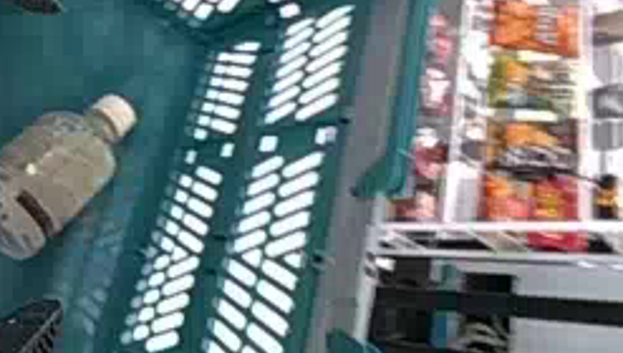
please estimate depth for the spot at (356, 180)
Answer in centimetres. Round it. 33 centimeters
Any idea how far the spot at (218, 152) is from the spot at (621, 331) (centimetres)? Round it. 176 centimeters
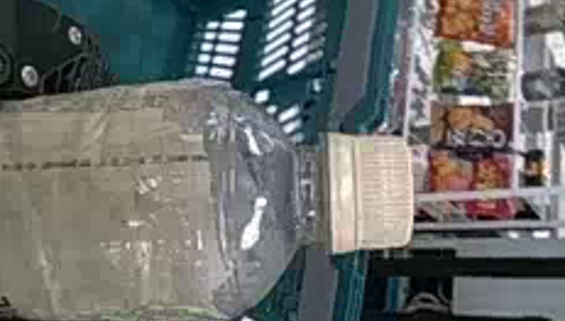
please estimate depth for the spot at (497, 145)
Answer in centimetres. Round it. 137 centimeters
Any idea how far the spot at (130, 45) is from the spot at (485, 106) (centimetres)? Round it. 112 centimeters
